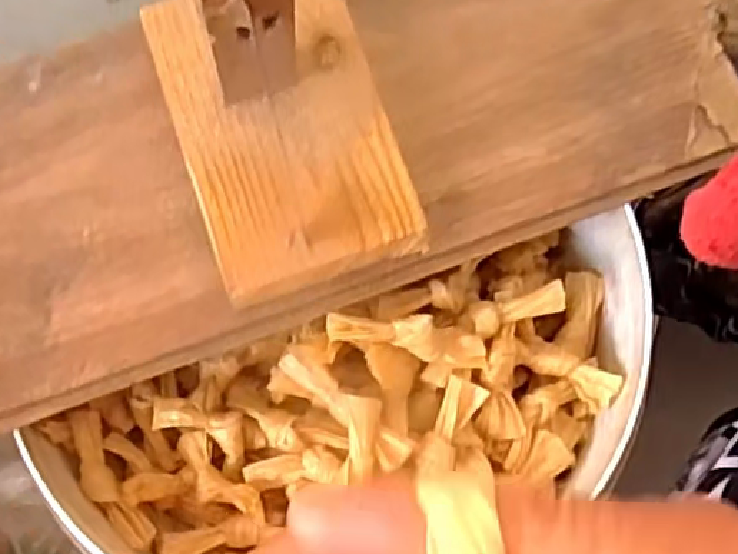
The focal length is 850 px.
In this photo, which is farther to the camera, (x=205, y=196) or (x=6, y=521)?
(x=6, y=521)

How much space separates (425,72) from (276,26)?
0.092 metres

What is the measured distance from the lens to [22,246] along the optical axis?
1.280ft

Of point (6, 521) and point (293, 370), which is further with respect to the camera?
point (6, 521)

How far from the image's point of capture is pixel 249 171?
0.377 meters

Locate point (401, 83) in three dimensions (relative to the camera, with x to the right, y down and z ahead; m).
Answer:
(0.013, -0.085, 0.407)

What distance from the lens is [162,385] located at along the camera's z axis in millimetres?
427

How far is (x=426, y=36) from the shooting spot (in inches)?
16.40

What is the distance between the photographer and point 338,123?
0.385m

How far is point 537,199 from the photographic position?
1.312 ft

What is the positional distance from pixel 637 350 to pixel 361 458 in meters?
0.136

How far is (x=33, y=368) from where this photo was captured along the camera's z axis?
14.63 inches

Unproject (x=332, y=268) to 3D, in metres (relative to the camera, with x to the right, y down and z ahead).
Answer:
(-0.016, -0.002, 0.370)

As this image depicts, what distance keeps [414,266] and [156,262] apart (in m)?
0.116

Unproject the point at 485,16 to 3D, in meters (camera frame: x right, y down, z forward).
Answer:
(0.052, -0.117, 0.423)

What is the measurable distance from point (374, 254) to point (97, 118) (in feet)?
0.490

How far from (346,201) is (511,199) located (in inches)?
3.08

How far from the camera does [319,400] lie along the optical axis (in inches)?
16.12

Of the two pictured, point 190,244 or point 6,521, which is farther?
point 6,521

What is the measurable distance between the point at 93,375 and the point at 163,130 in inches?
4.68

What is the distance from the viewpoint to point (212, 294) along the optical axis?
0.382m
